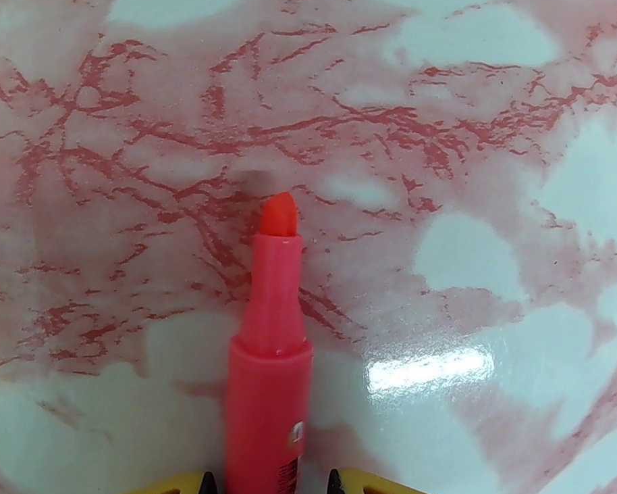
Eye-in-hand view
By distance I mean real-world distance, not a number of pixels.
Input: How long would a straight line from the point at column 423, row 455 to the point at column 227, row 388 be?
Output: About 52 mm
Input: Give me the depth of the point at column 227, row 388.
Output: About 86 mm
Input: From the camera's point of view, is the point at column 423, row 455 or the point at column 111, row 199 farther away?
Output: The point at column 423, row 455
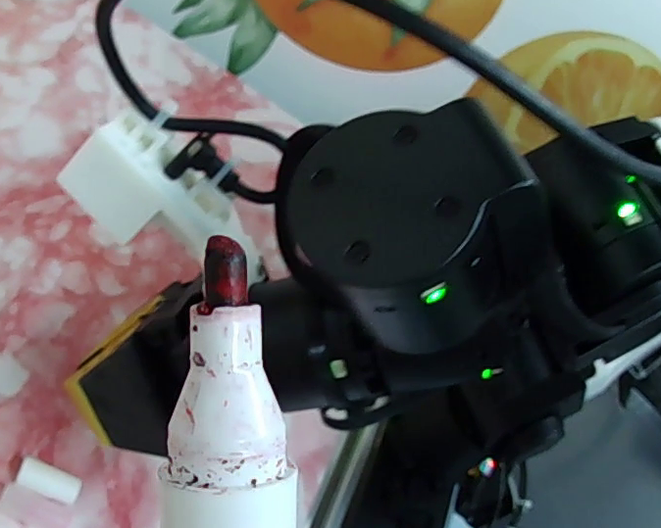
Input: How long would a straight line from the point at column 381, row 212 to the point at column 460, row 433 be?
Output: About 265 mm
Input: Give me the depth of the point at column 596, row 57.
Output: About 564 mm
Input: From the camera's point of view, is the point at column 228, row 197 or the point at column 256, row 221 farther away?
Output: The point at column 256, row 221
